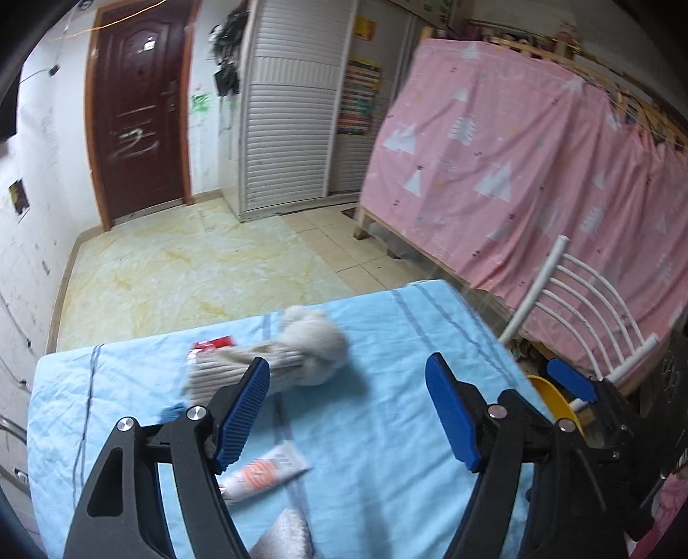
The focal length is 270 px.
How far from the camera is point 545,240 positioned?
1018mm

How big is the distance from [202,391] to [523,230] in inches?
52.87

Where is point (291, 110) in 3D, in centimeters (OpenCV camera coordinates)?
(-37.4, -127.0, 149.1)

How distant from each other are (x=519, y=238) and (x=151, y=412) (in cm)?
138.3

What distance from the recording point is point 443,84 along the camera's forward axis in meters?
1.067

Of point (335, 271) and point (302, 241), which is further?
point (302, 241)

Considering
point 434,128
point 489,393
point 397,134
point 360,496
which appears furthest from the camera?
point 397,134

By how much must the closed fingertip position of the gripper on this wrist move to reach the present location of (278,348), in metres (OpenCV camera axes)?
(-0.050, 0.007, 0.062)

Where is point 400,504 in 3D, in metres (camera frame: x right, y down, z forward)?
(0.043, 0.165, 0.154)

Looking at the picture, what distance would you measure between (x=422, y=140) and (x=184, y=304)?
5.188 feet

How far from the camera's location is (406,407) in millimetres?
224

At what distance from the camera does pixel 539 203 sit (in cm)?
94.9

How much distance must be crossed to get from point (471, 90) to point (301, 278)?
1456 millimetres

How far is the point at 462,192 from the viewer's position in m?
1.214

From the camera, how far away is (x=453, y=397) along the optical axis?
0.083m

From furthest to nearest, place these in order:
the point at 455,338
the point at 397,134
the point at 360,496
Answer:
1. the point at 397,134
2. the point at 455,338
3. the point at 360,496

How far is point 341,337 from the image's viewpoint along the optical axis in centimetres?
21.4

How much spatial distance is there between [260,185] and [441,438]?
1952 mm

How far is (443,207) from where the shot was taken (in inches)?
51.49

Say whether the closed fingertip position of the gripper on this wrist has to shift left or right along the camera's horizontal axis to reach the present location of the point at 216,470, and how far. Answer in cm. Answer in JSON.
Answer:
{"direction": "left", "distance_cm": 3.7}

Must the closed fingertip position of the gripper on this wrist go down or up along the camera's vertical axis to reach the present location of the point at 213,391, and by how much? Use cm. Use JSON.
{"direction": "down", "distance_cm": 3.4}

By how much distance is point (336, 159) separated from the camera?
2043 mm

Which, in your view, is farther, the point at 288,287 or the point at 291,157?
the point at 291,157

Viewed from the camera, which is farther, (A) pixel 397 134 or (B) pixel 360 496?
(A) pixel 397 134

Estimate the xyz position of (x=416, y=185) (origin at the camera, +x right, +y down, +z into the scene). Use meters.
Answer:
(0.404, -0.609, 1.374)

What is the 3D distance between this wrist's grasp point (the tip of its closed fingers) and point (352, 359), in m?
0.128

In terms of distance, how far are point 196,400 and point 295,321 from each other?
0.335 ft
